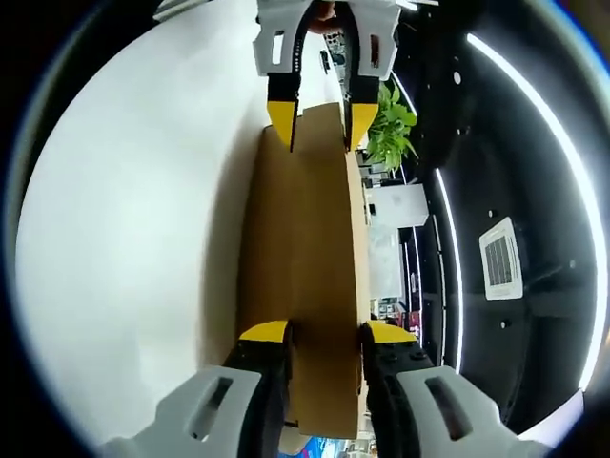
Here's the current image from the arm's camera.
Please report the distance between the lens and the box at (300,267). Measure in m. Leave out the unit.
0.120
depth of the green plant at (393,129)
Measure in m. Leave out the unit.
0.669
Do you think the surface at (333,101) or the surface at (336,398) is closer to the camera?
surface at (336,398)
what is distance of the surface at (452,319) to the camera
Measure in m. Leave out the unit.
3.667
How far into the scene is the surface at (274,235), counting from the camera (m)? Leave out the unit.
0.135
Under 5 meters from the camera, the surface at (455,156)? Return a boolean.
True
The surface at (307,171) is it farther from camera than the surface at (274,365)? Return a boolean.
True
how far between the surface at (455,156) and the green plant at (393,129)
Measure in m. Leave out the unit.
3.322
